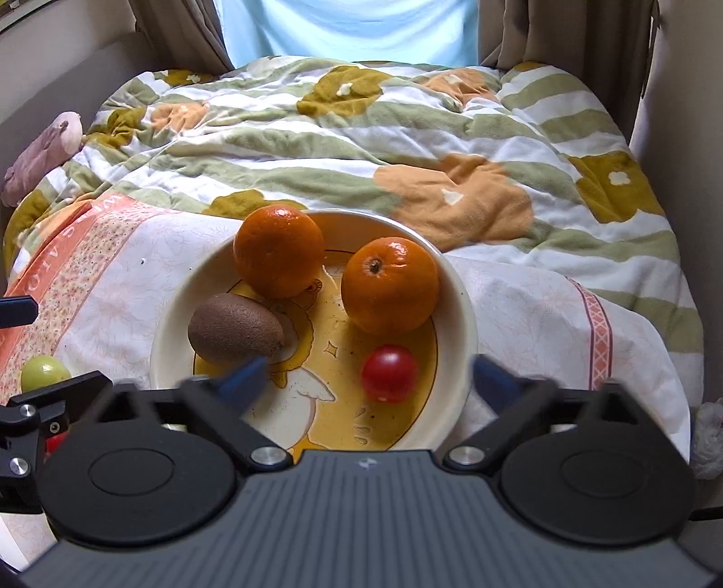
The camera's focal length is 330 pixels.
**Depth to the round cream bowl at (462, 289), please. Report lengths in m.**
0.191 m

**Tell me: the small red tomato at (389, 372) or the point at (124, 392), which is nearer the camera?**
The point at (124, 392)

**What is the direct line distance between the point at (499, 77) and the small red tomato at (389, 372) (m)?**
1.075 m

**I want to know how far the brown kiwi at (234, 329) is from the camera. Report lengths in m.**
0.183 m

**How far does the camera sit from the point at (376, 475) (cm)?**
5.2 cm

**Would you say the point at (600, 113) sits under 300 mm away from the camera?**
No

